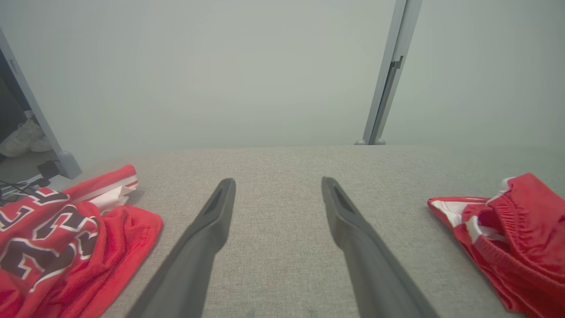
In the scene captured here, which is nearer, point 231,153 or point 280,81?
point 231,153

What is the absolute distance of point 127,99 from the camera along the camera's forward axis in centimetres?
58.7

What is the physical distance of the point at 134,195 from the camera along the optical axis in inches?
11.46

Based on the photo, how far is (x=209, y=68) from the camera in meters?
0.571

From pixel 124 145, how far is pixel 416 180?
0.768 metres

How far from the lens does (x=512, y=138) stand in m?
0.798

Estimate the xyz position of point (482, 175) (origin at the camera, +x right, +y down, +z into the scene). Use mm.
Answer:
(323, 12, 340)

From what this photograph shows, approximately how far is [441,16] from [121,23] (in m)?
0.815

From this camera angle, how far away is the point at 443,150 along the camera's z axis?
0.423 m

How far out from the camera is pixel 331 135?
72.1 centimetres

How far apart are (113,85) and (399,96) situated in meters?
0.833

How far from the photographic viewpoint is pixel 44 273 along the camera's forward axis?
0.506 feet

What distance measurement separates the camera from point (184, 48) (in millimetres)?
539

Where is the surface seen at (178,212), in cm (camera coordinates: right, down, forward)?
(-12.6, 5.4, 26.0)

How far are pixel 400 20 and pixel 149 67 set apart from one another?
0.670m

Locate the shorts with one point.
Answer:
(525, 238)

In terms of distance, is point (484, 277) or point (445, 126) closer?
point (484, 277)

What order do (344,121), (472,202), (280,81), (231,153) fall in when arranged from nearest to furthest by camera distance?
(472,202) → (231,153) → (280,81) → (344,121)
